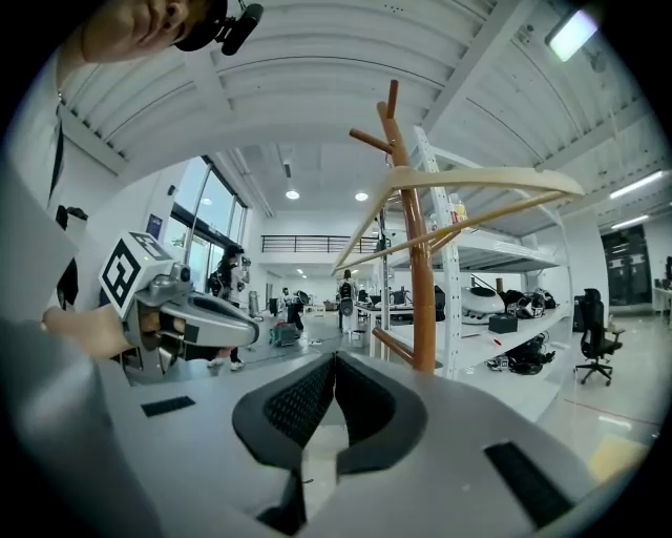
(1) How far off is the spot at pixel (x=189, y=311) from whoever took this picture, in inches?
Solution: around 4.9 in
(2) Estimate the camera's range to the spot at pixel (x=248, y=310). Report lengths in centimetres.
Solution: around 497.7 cm
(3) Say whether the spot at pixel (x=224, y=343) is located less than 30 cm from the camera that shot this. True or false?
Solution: true
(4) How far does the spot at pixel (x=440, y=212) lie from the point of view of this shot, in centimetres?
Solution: around 47.6 cm
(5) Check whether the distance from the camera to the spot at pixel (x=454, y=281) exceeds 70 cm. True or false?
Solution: false
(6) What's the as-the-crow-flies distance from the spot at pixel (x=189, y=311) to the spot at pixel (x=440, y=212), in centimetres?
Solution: around 67.2 cm
